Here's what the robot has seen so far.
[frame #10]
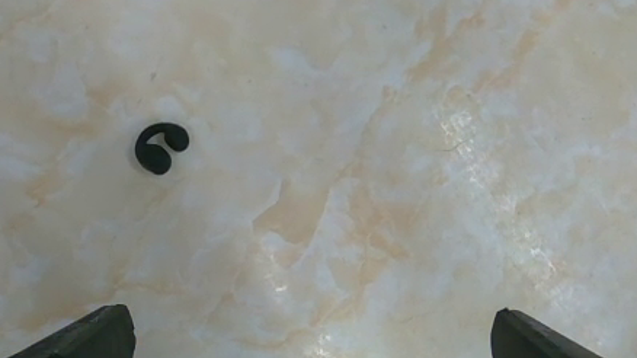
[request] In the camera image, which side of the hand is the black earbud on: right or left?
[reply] Left
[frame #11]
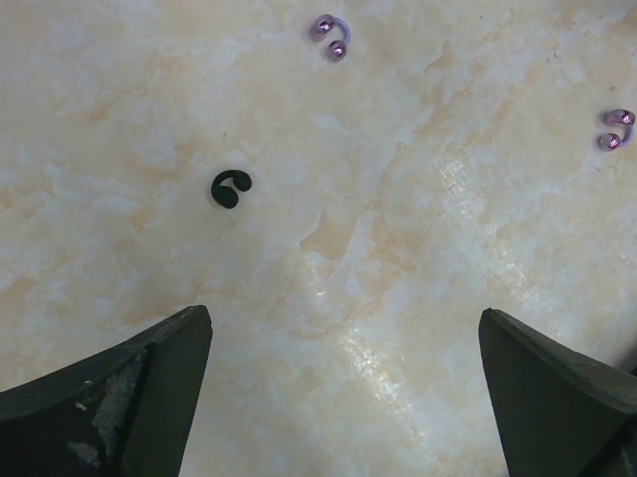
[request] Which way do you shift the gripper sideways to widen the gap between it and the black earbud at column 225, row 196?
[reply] Right
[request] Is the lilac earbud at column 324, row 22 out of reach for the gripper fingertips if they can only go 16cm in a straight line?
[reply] Yes
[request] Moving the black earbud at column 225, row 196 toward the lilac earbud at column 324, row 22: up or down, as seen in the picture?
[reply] Up
